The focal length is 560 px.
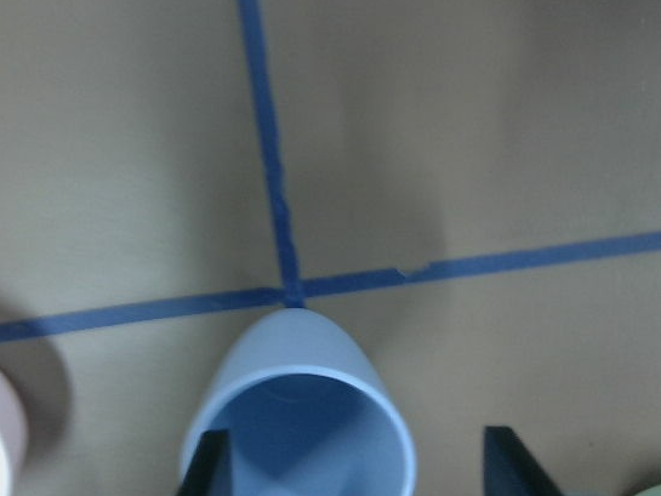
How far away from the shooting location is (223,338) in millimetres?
286

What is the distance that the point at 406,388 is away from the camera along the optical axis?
29.8 centimetres

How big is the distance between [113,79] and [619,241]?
0.259 m

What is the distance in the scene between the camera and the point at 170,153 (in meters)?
0.266

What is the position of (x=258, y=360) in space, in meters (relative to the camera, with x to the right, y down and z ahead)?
(-0.025, 0.040, 0.197)

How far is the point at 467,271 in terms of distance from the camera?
0.287 m

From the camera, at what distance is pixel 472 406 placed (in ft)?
0.992

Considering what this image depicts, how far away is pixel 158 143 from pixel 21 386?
0.474ft

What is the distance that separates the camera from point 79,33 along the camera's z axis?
25.2 cm

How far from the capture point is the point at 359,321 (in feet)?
0.947

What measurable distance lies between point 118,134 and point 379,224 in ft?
0.434

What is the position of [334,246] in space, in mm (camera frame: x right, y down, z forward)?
(2, -1, 280)

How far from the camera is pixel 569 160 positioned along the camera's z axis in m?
0.279

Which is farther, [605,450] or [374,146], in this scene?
[605,450]

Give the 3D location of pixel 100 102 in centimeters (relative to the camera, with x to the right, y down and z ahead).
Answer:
(-10.7, -6.8, 25.9)

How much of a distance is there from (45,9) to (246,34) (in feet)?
0.298

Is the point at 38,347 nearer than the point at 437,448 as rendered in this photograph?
Yes

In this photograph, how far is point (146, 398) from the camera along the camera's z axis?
289mm

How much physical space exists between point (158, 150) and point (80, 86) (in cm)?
4.5

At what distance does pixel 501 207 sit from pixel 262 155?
120mm
